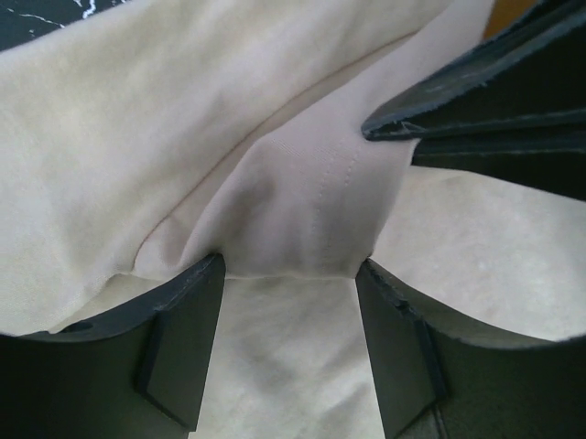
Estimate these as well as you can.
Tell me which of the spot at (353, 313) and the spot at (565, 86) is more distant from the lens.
the spot at (353, 313)

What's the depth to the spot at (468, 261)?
17.4 centimeters

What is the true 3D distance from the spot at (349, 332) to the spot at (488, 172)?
10.6 centimeters

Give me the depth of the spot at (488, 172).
8.4 centimeters

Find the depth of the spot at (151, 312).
8.8 centimeters

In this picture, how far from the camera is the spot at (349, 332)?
16.7 centimeters

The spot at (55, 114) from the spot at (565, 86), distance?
17.4 centimeters

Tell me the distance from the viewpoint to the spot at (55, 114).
15.0 centimeters

